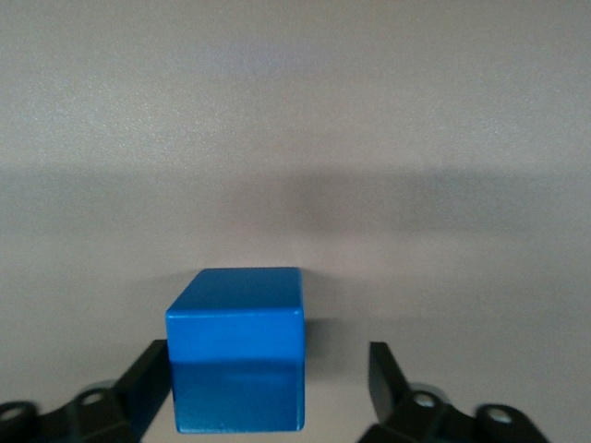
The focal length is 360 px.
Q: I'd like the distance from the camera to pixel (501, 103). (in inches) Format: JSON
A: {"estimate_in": 6.2}
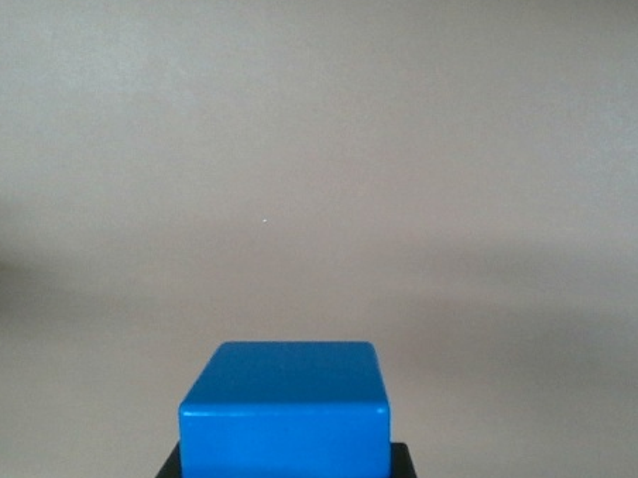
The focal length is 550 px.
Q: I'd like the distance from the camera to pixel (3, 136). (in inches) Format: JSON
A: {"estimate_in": 19.4}
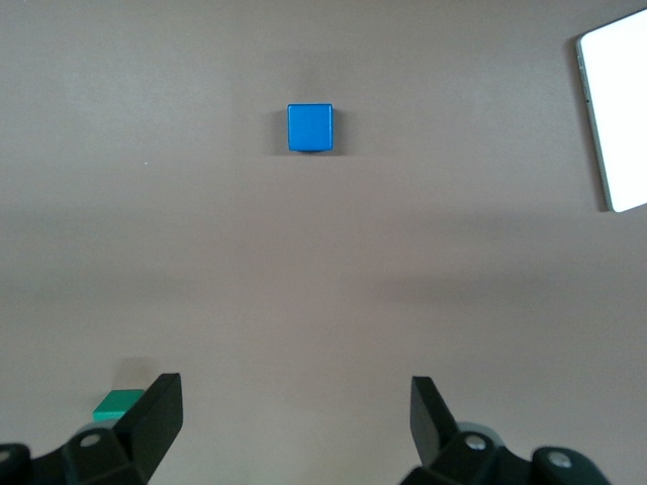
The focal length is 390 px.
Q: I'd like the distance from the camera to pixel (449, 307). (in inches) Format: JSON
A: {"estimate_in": 21.2}
